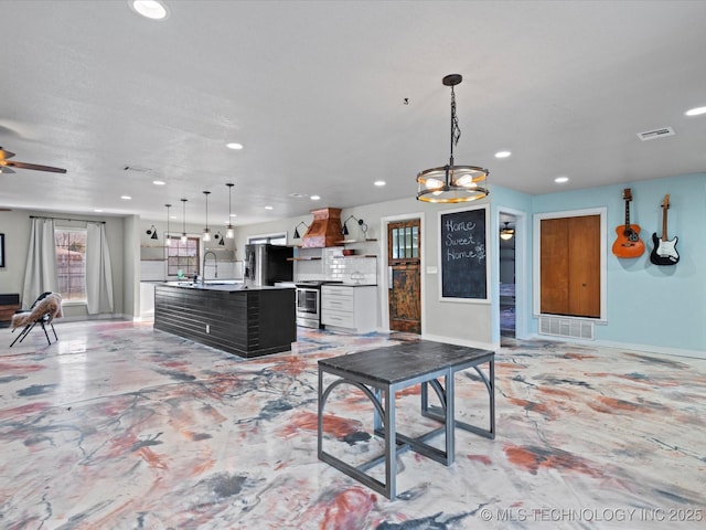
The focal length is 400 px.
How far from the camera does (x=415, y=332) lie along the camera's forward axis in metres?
6.98

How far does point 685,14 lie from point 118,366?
19.1 feet

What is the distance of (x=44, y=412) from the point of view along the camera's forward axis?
3232 millimetres

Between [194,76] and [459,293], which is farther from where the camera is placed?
[459,293]

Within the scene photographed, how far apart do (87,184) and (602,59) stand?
637 centimetres

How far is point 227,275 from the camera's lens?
11.3m

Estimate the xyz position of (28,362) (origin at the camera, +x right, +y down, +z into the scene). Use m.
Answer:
(-4.06, 1.22, 4.98)

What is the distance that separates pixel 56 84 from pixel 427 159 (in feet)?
11.0

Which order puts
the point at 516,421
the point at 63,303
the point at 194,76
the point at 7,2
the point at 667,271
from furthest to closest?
the point at 63,303
the point at 667,271
the point at 516,421
the point at 194,76
the point at 7,2

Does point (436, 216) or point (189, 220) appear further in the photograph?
point (189, 220)

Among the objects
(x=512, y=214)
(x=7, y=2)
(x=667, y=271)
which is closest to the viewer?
(x=7, y=2)

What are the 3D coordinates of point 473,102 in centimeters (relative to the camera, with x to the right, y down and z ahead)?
(88, -119, 292)

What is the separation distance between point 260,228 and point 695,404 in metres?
9.07

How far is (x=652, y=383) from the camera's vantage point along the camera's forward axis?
4039 mm

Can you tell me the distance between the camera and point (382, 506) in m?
1.98

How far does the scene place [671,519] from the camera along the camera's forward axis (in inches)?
74.2

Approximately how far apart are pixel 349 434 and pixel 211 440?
94cm

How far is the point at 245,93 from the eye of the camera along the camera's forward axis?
2764mm

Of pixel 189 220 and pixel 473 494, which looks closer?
pixel 473 494

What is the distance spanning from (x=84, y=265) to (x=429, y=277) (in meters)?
8.05

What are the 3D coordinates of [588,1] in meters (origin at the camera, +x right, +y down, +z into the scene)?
(1.08, -1.20, 1.82)

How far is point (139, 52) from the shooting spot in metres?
2.23

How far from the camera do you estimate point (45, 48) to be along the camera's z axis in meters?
2.18
